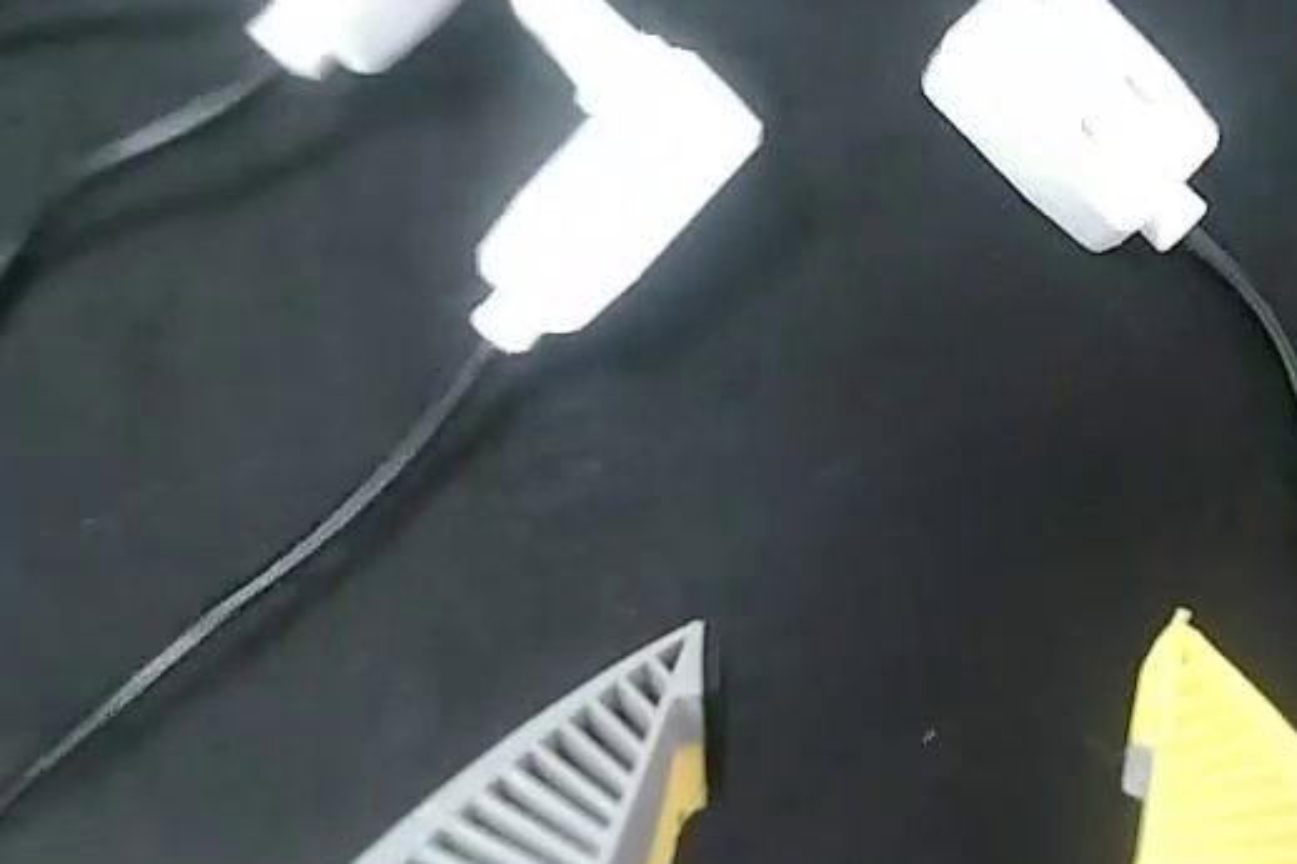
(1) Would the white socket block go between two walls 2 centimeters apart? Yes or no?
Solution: no
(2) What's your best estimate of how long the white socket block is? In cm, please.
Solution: 5.7 centimeters
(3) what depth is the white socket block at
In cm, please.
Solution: 20.8 centimeters
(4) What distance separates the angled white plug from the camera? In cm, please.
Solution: 18.7 centimeters
